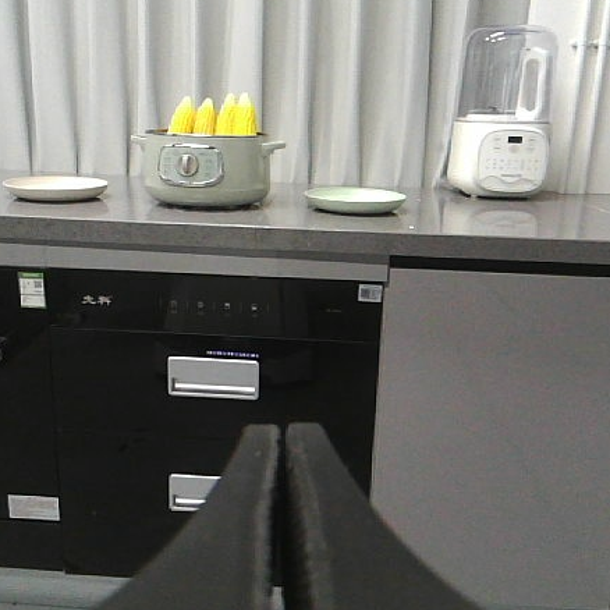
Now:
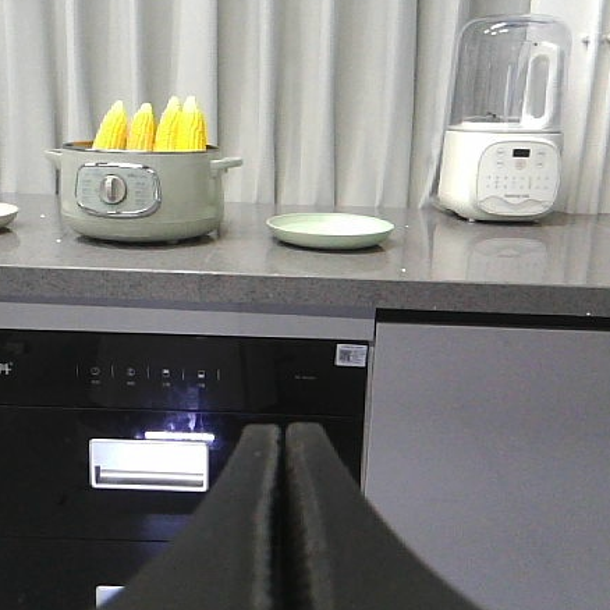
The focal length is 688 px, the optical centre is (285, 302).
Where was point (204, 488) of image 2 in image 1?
[254, 397]
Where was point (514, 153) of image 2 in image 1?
[509, 140]
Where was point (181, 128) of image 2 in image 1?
[237, 118]
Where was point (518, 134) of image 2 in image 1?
[513, 124]
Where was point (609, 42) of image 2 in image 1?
[594, 47]
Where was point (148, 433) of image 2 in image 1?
[212, 352]
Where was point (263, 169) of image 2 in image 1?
[300, 153]
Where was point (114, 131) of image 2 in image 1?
[185, 120]
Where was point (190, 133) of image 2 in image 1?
[244, 121]
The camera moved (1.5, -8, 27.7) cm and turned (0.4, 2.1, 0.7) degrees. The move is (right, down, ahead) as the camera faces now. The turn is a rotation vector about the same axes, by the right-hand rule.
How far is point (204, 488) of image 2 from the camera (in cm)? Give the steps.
Same point in image 1: (254, 397)
Lens distortion: small
Corrected for the turn = (254, 397) rotated by (-0.4, -2.1, -0.7) degrees = (230, 403)
Disparity in y = 403 - 488 = -85 px
Pixels from centre = 403 - 302 = 101 px
Depth = (focal length × move down - pixels from centre × move ahead) / disparity = (688 × (-8) - 101 × 27.7) / (-85) = (-5504 - 2797.7) / (-85) = -8301.7 / (-85) = 97.7 cm
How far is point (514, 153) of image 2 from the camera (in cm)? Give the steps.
Same point in image 1: (509, 140)
Lens distortion: small
Corrected for the turn = (509, 140) rotated by (-0.4, -2.1, -0.7) degrees = (479, 144)
Disparity in x = 479 - 514 = -35 px
Pixels from centre = 479 - 285 = 194 px
Depth = (focal length × move right - pixels from centre × move ahead) / disparity = (688 × 1.5 - 194 × 27.7) / (-35) = (1032 - 5373.8) / (-35) = -4341.8 / (-35) = 124.1 cm
